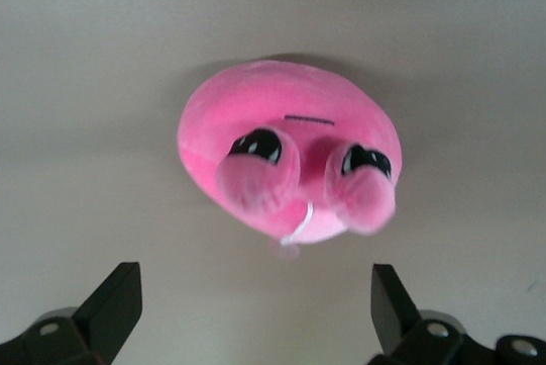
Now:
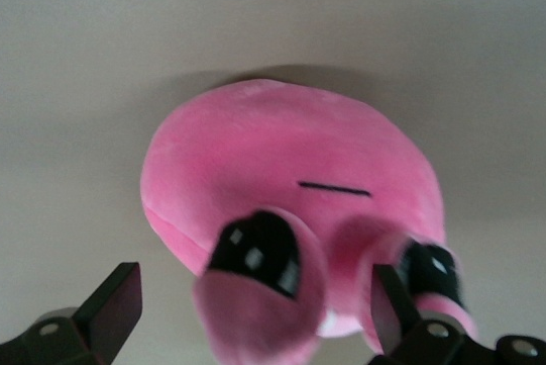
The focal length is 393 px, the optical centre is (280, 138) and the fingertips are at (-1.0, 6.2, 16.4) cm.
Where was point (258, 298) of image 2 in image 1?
[254, 164]
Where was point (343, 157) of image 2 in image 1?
[316, 100]
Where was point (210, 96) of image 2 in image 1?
[226, 71]
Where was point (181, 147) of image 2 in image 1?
[206, 102]
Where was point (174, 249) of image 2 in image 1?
[201, 178]
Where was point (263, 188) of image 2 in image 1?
[261, 120]
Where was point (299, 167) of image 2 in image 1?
[285, 106]
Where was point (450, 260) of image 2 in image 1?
[386, 158]
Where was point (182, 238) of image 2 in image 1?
[207, 164]
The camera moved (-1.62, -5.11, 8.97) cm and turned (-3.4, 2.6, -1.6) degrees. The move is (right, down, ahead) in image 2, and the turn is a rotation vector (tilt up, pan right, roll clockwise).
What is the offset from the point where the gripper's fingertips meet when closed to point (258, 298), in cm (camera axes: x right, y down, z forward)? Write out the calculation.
In image 1: (254, 164)
Lens distortion: small
Corrected for the turn = (254, 164) rotated by (3.4, -2.6, 1.6) degrees = (236, 140)
Parallax in y = 140 − 298 = -158 px
Pixels from centre = 140 − 138 = 2 px
Depth = (focal length × move down − pixels from centre × move ahead) / parallax = (393 × (-5.11) − 2 × 8.97) / (-158) = (-2008.23 − 17.94) / (-158) = -2026.17 / (-158) = 12.8 cm
Right of the camera = (x − centre x) × depth / focal length = (258 − 280) × 12.8 / 393 = -0.7 cm
Down from the camera = (y − centre y) × depth / focal length = (298 − 138) × 12.8 / 393 = 5.2 cm
Offset = (right, down, depth) − fingertips = (-0.7, 5.2, 12.8) − (-1.0, 6.2, 16.4) = (0.3, -1.0, -3.6) cm
Is that point where the fingertips would close? maybe
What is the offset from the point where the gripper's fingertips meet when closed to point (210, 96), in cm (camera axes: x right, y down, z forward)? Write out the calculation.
In image 1: (226, 71)
Lens distortion: small
Corrected for the turn = (226, 71) rotated by (3.4, -2.6, 1.6) degrees = (209, 44)
Parallax in y = 44 − 96 = -52 px
Pixels from centre = 44 − 138 = -94 px
Depth = (focal length × move down − pixels from centre × move ahead) / parallax = (393 × (-5.11) − (-94) × 8.97) / (-52) = (-2008.23 − (-843.18)) / (-52) = -1165.05 / (-52) = 22.4 cm
Right of the camera = (x − centre x) × depth / focal length = (210 − 280) × 22.4 / 393 = -4.0 cm
Down from the camera = (y − centre y) × depth / focal length = (96 − 138) × 22.4 / 393 = -2.4 cm
Offset = (right, down, depth) − fingertips = (-4.0, -2.4, 22.4) − (-1.0, 6.2, 16.4) = (-3.0, -8.6, 6.0) cm
Is that point where the fingertips would close? no
